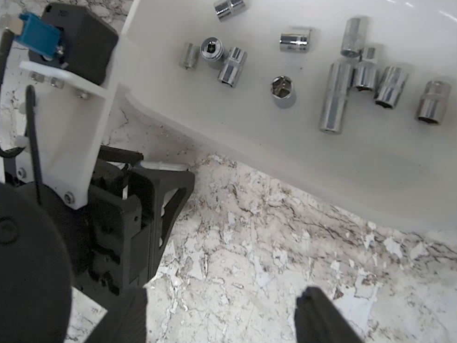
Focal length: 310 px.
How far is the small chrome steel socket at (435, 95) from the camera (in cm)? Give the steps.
Actual size ~ 2.8 cm
Opposite edges: (427, 123), (440, 80)
Size in pixels = sqrt((440 - 427)**2 + (123 - 80)**2) = 45 px
Distance = focal length * actual size / size in pixels = 310 * 2.8 / 45 = 19.3 cm
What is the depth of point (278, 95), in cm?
24.0
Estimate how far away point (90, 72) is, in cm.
15.8
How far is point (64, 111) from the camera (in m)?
0.16
